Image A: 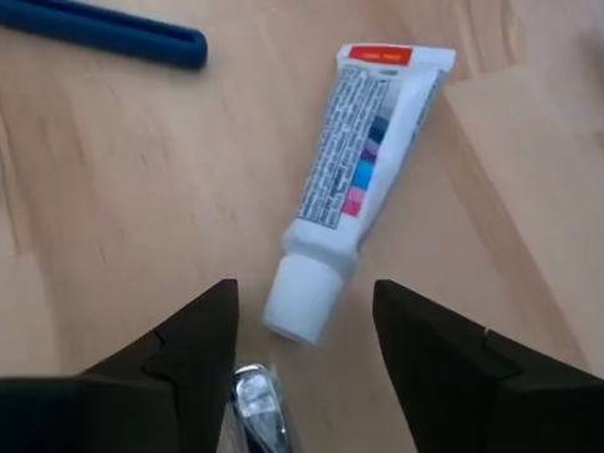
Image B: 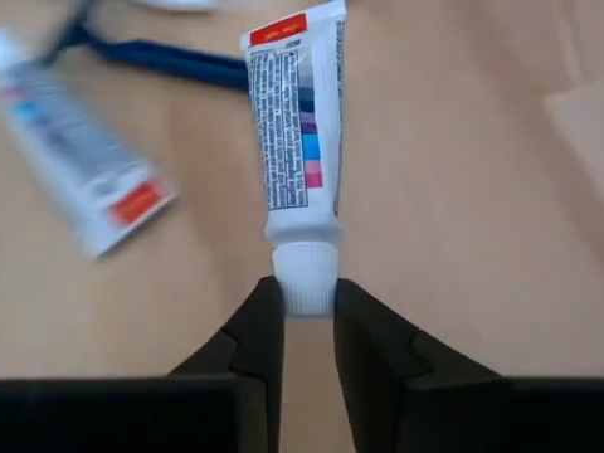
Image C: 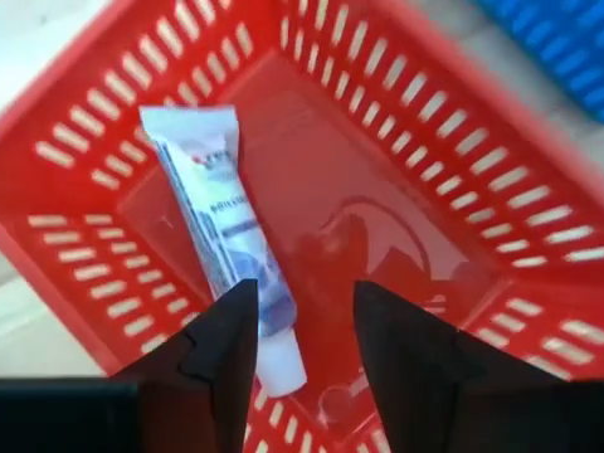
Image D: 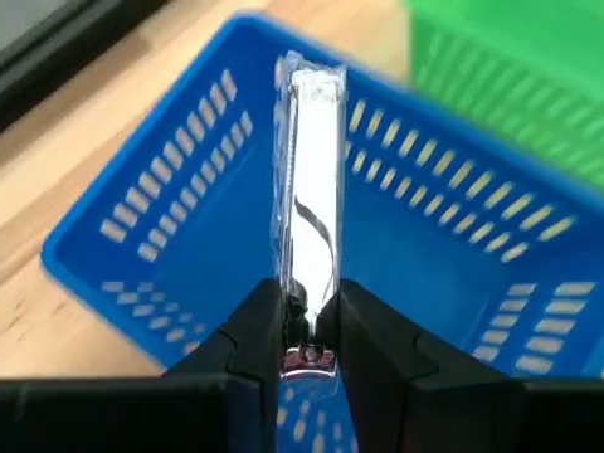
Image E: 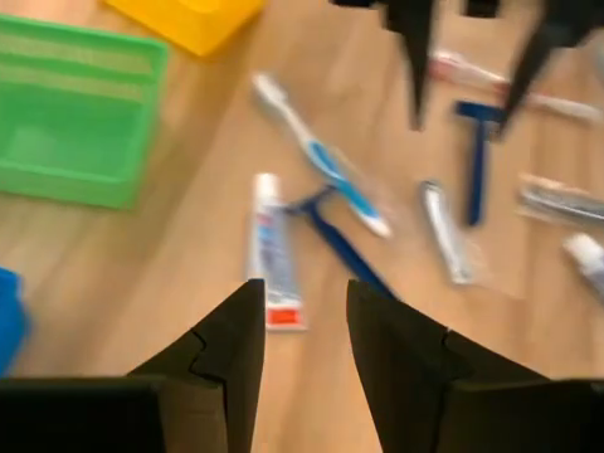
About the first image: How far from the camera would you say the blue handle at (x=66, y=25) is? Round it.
12 cm
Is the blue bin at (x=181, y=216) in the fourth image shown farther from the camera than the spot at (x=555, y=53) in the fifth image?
no
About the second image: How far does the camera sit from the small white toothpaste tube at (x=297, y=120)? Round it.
10 cm
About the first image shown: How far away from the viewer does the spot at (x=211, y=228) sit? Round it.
12 cm
